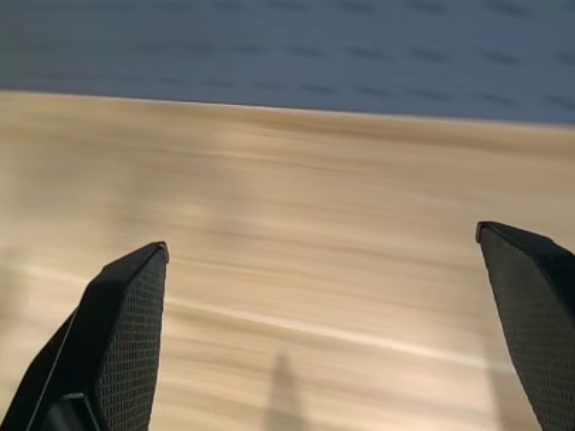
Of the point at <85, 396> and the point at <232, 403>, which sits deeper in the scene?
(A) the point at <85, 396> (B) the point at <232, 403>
(B)
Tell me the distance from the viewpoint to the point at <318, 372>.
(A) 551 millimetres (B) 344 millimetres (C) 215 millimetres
(C)
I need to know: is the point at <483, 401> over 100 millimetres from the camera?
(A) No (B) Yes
(B)
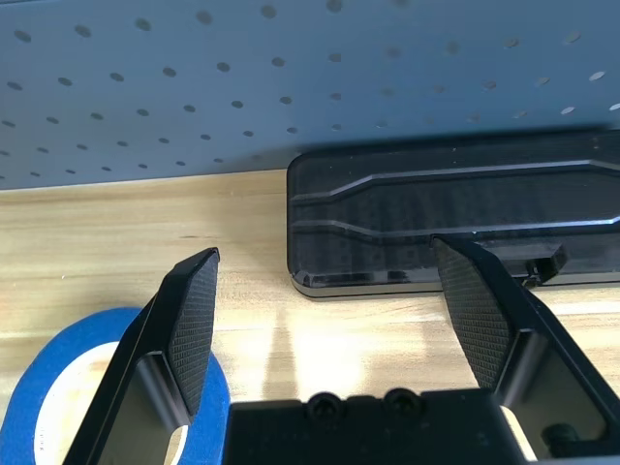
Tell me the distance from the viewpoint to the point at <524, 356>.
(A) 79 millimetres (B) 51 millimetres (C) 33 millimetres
(A)
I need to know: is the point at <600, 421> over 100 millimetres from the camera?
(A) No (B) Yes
(A)
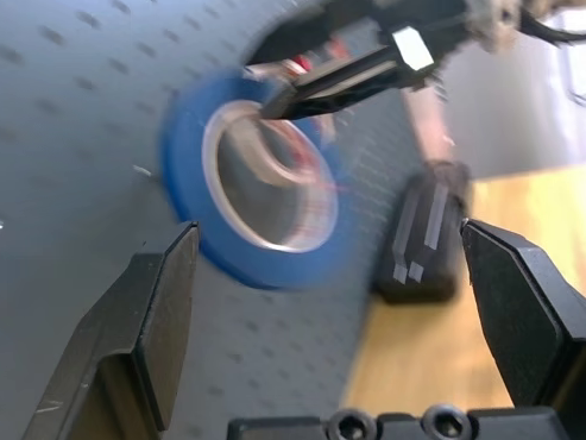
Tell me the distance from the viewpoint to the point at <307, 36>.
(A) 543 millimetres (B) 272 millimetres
(B)
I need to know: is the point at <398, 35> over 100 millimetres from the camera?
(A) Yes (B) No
(A)
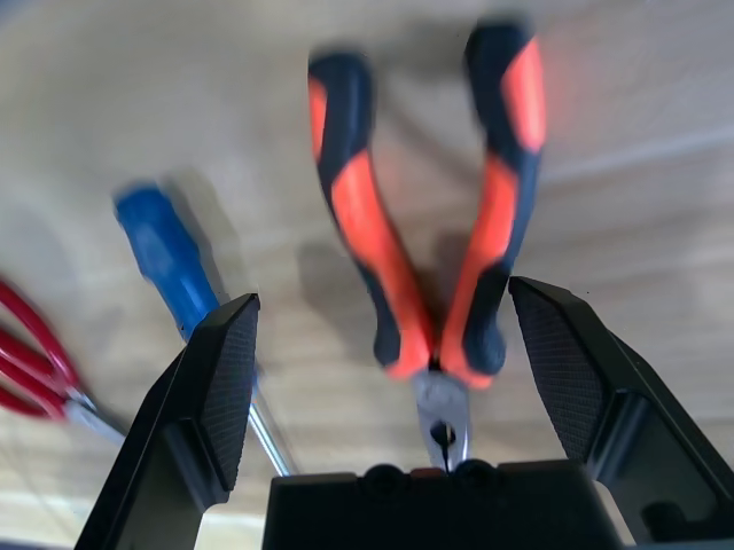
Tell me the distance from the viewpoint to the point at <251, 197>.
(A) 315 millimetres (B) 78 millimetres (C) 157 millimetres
(C)
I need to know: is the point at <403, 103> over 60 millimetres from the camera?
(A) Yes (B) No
(A)
